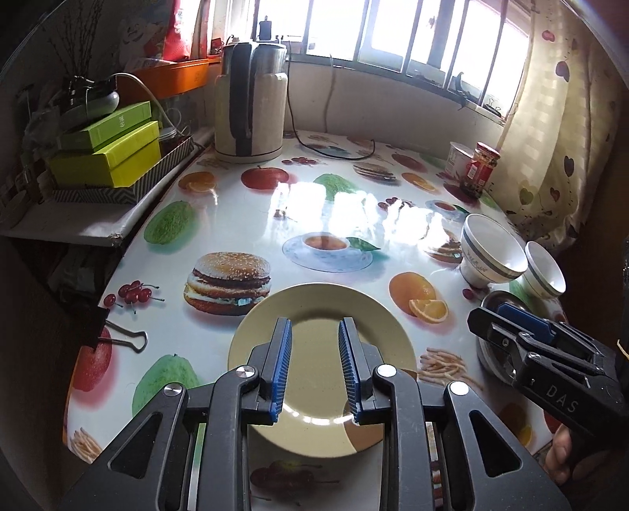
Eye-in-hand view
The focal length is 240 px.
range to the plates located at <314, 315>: 209 millimetres
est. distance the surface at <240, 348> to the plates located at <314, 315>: 70 millimetres
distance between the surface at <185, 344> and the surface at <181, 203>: 227 millimetres
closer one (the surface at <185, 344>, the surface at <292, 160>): the surface at <185, 344>
